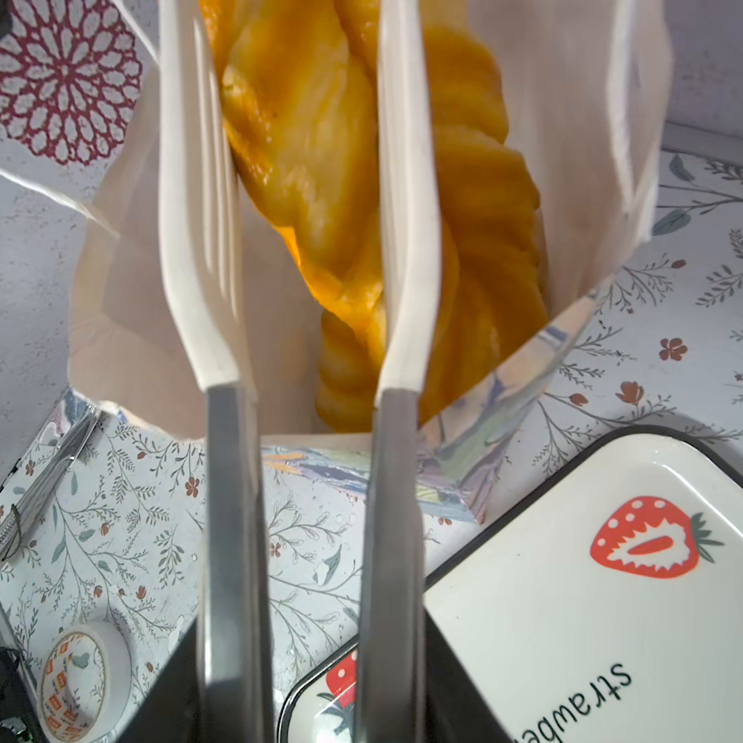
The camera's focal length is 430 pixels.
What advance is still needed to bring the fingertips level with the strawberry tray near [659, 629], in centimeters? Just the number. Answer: 10.9
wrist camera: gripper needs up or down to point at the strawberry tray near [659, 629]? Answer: down
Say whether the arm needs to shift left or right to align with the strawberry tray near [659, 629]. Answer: right
